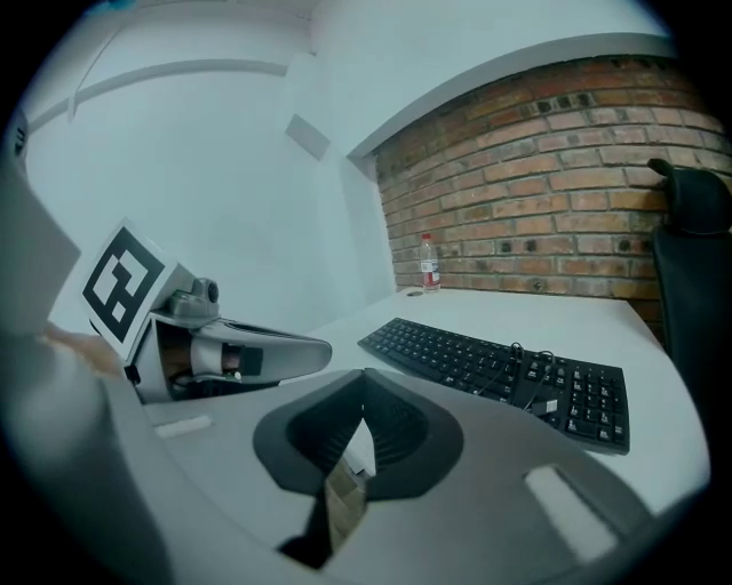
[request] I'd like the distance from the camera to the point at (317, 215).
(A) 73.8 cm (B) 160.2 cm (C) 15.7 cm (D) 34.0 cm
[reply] A
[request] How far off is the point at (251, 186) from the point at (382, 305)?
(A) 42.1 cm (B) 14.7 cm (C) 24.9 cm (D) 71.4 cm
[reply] D
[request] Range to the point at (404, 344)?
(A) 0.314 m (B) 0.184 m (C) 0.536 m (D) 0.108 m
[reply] A
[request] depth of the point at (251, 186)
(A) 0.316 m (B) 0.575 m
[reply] B
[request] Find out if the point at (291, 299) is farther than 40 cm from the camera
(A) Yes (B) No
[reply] A
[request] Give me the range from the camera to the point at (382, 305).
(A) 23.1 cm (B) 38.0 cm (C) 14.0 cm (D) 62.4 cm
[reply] D
